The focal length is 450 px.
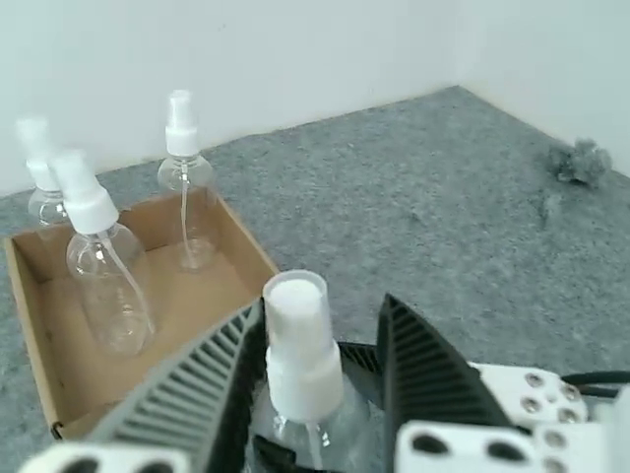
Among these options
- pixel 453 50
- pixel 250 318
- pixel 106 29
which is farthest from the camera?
pixel 453 50

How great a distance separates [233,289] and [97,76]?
290 millimetres

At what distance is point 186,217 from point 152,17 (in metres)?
0.230

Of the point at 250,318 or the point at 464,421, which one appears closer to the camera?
the point at 464,421

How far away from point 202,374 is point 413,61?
0.731m

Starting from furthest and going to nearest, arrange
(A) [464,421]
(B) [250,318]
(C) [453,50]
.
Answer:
(C) [453,50], (B) [250,318], (A) [464,421]

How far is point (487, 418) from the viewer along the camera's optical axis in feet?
0.244

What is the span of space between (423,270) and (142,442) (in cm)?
41.8

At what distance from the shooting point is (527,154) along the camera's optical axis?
0.632 meters

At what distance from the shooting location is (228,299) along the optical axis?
1.402 ft

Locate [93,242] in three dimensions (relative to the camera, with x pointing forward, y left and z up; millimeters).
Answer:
(324, 155, -5)

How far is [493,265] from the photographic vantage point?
1.578 feet

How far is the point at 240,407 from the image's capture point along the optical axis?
0.315 ft

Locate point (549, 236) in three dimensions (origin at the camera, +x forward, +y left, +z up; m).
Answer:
(0.515, -0.277, -0.001)

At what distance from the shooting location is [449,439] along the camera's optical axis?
0.221 feet

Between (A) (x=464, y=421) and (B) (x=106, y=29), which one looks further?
(B) (x=106, y=29)

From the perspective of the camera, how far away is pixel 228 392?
90 mm

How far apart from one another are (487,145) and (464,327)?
32.2 centimetres

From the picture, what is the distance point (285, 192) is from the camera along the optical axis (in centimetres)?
54.0

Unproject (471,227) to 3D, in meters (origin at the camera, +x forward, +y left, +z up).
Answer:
(0.520, -0.189, 0.010)

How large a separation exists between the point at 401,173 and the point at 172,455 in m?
0.539

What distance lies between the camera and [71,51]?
0.472m
